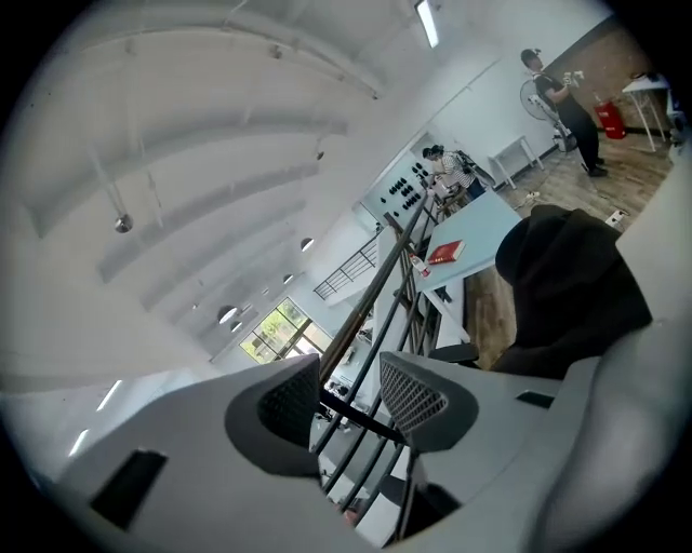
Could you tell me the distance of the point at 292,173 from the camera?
352.8cm

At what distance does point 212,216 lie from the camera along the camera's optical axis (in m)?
2.519

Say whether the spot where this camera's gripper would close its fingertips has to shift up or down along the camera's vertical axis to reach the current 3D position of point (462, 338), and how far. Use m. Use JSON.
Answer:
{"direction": "down", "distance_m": 0.475}

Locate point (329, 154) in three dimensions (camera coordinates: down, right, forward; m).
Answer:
(-3.305, -0.460, 3.840)

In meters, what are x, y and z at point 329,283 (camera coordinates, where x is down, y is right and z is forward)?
(0.301, -0.767, 7.343)

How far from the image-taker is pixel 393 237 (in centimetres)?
424.2

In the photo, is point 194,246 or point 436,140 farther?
point 436,140

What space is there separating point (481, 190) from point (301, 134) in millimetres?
3369

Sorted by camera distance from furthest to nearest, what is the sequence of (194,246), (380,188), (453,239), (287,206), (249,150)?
(380,188) > (287,206) > (194,246) > (249,150) > (453,239)

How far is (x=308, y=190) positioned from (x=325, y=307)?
5470 mm

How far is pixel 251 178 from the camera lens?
266.1cm

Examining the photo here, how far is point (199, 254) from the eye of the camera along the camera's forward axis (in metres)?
2.828

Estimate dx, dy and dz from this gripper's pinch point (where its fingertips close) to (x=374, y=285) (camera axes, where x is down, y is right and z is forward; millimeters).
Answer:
(3, 171, 915)

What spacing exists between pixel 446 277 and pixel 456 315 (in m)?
0.693

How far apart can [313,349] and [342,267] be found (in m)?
4.238

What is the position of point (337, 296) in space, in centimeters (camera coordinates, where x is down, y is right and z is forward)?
(91.4, -39.0, 756.6)

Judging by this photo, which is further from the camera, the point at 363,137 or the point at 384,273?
the point at 363,137

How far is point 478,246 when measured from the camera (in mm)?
871

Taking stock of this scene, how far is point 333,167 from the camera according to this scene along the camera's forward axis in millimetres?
4231

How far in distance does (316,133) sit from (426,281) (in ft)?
11.880

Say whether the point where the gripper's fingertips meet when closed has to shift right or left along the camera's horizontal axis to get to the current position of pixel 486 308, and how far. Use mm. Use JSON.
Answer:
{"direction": "right", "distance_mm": 1332}

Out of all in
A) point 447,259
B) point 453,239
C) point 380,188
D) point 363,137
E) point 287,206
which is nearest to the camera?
point 447,259

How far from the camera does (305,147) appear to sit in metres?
3.087

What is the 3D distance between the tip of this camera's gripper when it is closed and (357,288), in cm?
657.5

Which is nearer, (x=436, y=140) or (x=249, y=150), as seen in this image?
(x=249, y=150)

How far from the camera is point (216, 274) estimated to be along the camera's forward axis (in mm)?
3714

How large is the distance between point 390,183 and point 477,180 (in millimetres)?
3906
